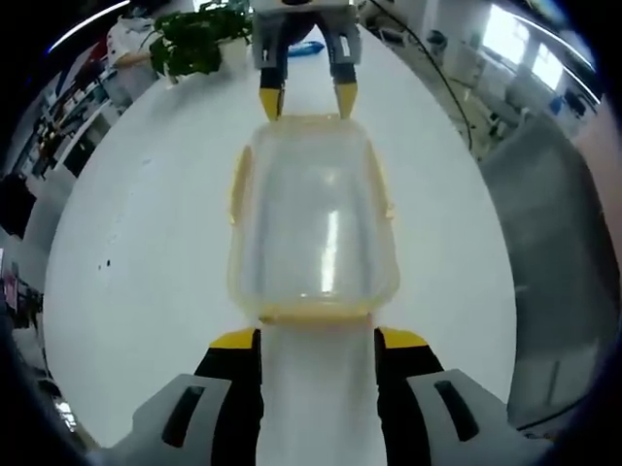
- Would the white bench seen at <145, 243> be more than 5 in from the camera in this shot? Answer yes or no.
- Yes
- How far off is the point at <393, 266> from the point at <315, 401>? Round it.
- Estimated: 6 in.
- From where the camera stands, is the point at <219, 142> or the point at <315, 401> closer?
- The point at <315, 401> sits closer.
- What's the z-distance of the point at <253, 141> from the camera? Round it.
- 11 in, roughly.
